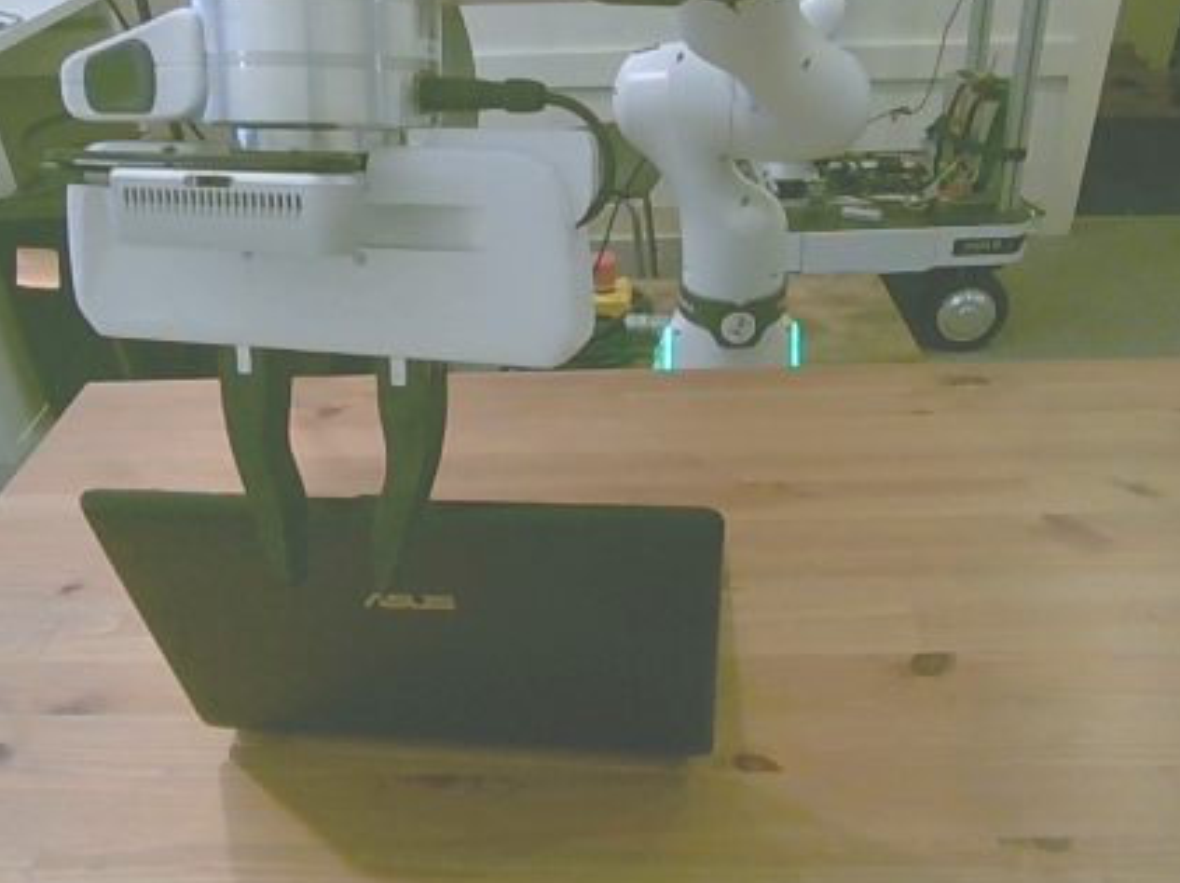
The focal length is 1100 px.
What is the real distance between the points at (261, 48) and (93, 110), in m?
0.08
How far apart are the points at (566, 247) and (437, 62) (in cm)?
8.0
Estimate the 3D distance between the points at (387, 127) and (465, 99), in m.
0.03
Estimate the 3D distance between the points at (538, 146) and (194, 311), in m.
0.14
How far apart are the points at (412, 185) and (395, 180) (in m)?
0.006
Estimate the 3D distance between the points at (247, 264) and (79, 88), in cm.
8.0
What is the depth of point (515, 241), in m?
0.36
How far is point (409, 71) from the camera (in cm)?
35.9
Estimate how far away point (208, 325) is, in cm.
40.3
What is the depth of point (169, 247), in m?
0.40
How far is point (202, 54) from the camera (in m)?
0.35
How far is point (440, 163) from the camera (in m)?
0.36
